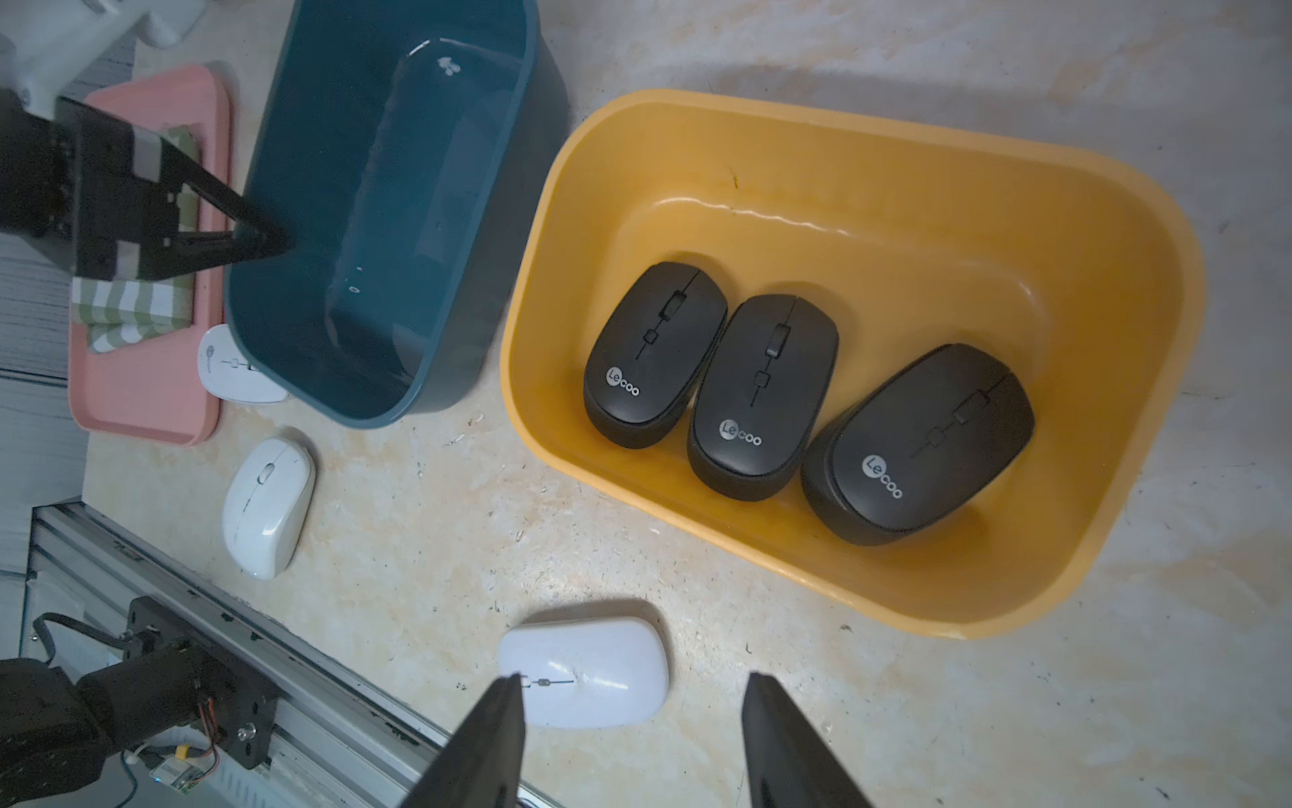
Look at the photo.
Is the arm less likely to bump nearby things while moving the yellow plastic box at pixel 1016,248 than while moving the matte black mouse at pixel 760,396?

no

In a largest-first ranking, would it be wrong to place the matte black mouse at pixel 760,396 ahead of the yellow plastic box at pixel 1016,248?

yes

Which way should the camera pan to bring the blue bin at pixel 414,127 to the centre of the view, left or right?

left

